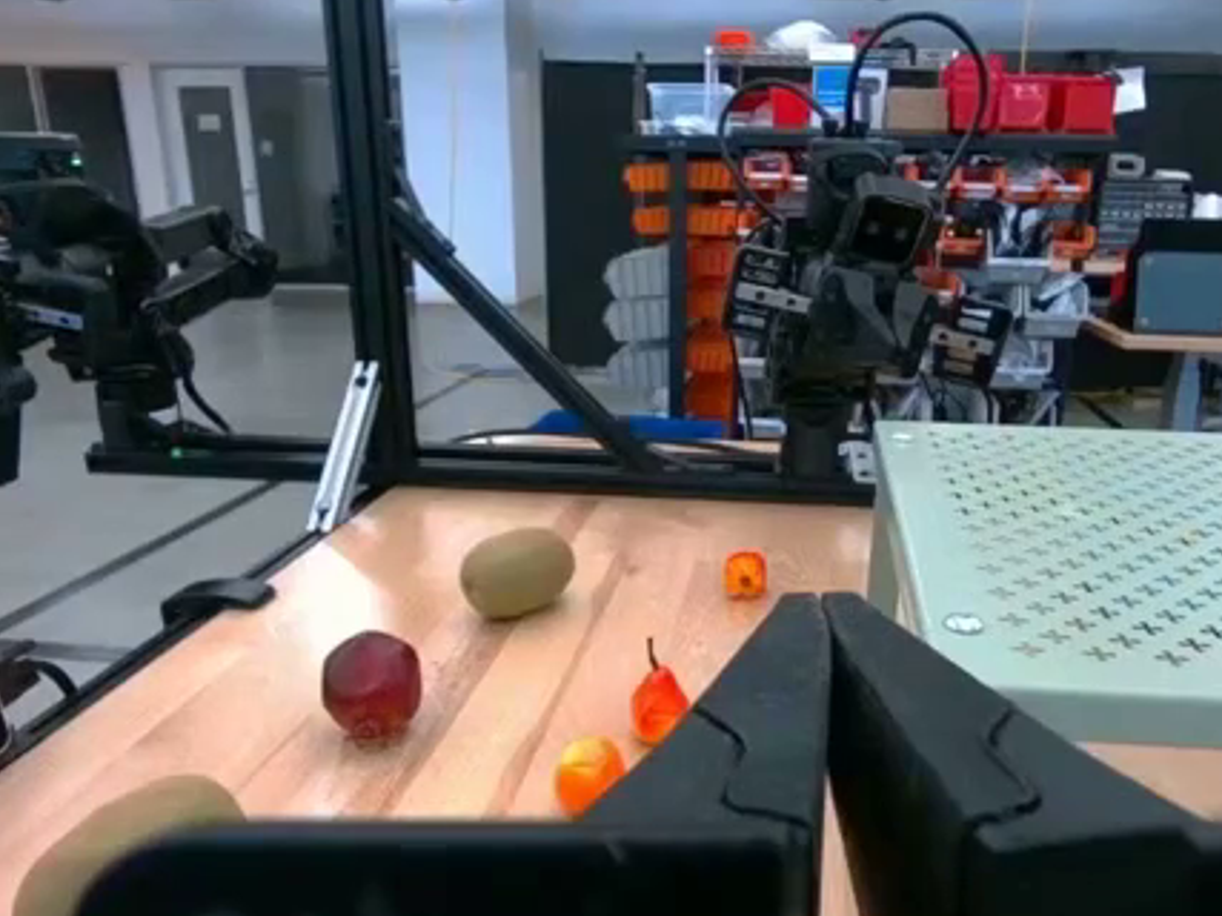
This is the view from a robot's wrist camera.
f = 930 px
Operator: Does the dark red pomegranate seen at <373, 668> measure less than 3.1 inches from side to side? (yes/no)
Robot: yes
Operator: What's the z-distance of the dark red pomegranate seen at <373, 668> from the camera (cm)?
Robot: 42.4 centimetres
